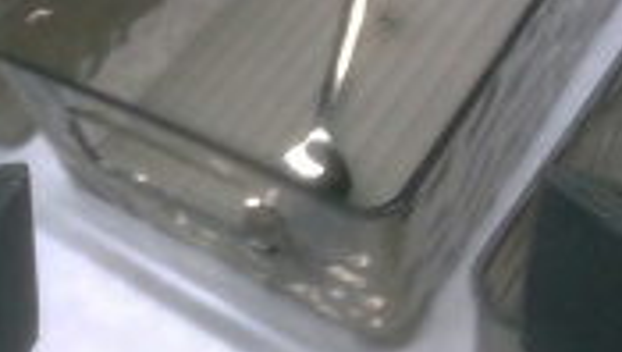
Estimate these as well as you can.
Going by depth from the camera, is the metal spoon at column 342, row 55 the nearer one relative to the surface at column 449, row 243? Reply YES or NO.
NO.

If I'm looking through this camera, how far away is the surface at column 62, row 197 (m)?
The depth is 0.298m.

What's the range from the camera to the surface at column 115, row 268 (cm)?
27.5cm or so.

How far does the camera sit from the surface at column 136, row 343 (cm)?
I'd say 25.5cm.

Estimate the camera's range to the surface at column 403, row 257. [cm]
Estimated at 20.4cm.

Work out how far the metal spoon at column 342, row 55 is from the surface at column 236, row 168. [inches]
That's roughly 5.3in.

